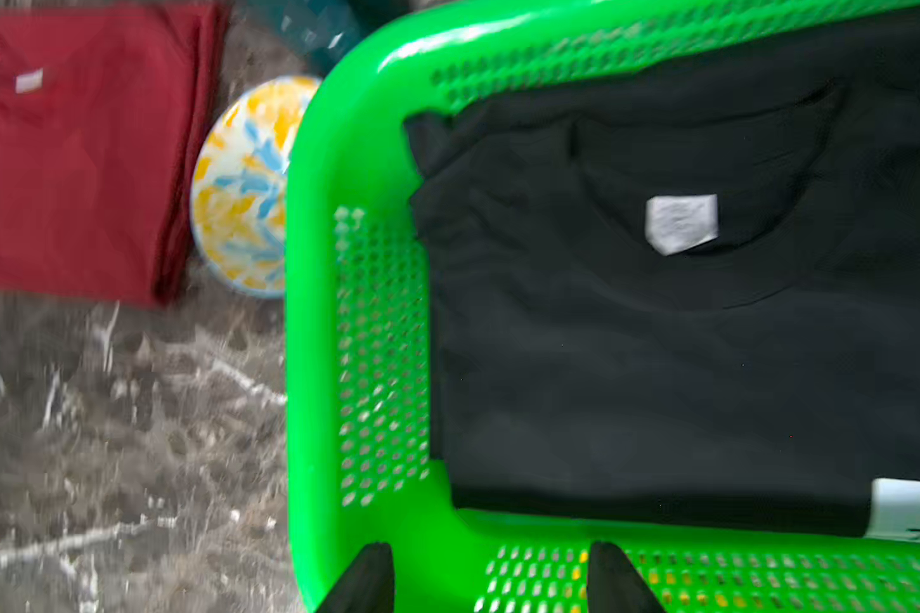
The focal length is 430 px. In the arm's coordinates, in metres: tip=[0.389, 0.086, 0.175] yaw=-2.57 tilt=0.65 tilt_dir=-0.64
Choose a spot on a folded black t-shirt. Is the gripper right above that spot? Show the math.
Folded black t-shirt: at (737, 333)
Where the gripper would land: (553, 455)
Gap right in the image ≈ 0.090 m
Gap up in the image ≈ 0.057 m
Image right, in the arm's axes = (cos(yaw), sin(yaw)) = (cos(-2.57), sin(-2.57)) = (-0.841, -0.541)
Image up, in the arm's axes = (-sin(yaw), cos(yaw)) = (0.541, -0.841)
Move = gap right × image right + gap up × image up = 0.090 × (-0.841, -0.541) + 0.057 × (0.541, -0.841) = (-0.045, -0.097) m
Goal = tip + move = (0.389, 0.086) + (-0.045, -0.097) = (0.344, -0.011) m
Length of the move = √((-0.045)² + (-0.097)²) = 0.107 m
Lined up (within 0.02 m)? 0.107 ≥ 0.02, so no
